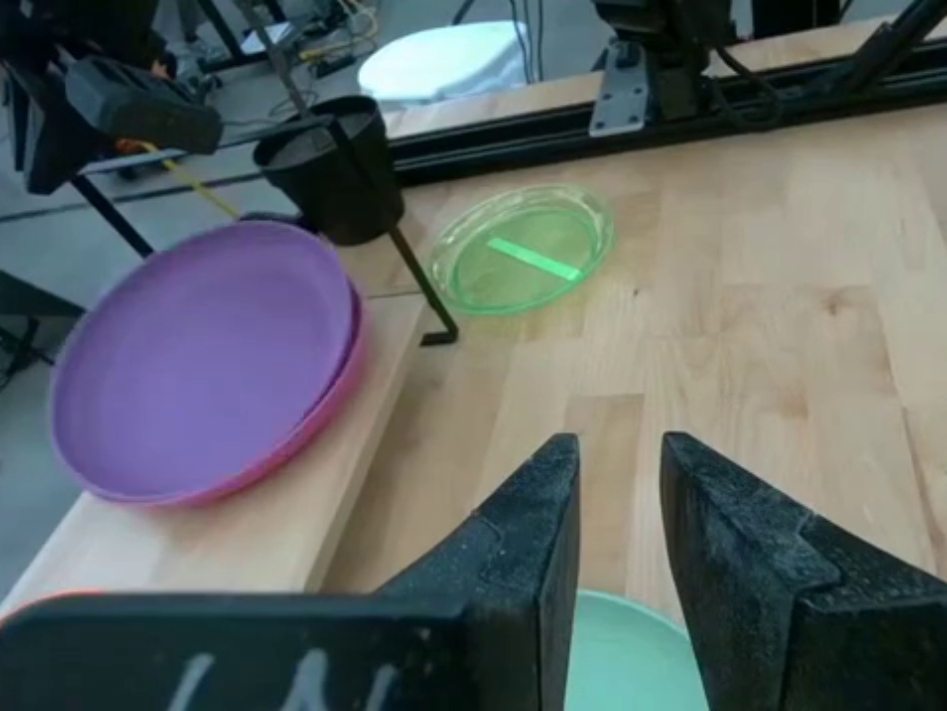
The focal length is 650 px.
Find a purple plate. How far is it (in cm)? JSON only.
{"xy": [197, 370], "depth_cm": 41.6}
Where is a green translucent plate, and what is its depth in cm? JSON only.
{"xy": [525, 245], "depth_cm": 52.8}
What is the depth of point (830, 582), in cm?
5.9
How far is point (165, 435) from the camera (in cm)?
38.9
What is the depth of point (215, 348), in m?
0.42
